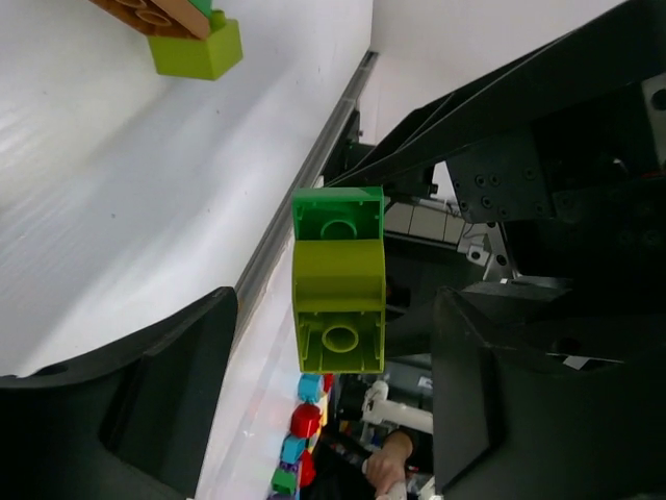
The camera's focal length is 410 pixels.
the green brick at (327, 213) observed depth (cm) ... 15
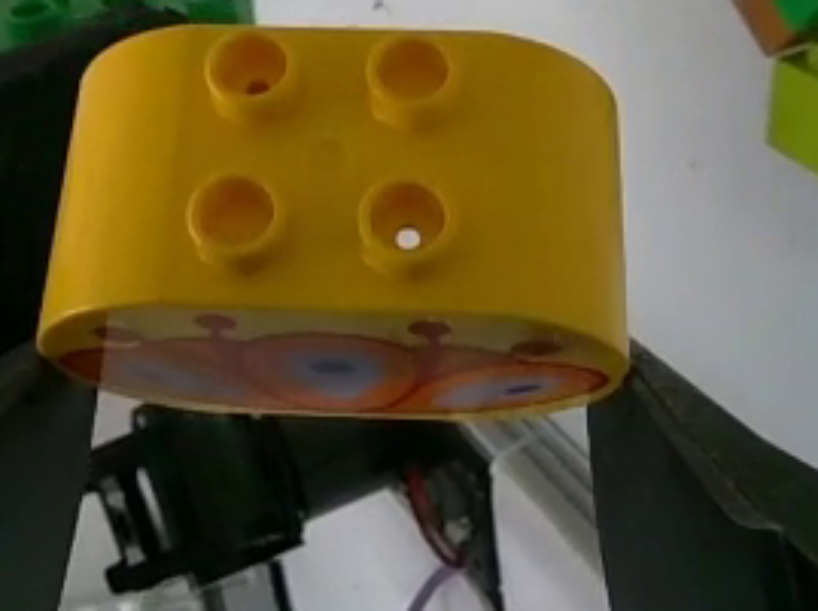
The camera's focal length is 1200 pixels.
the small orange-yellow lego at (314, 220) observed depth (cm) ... 11
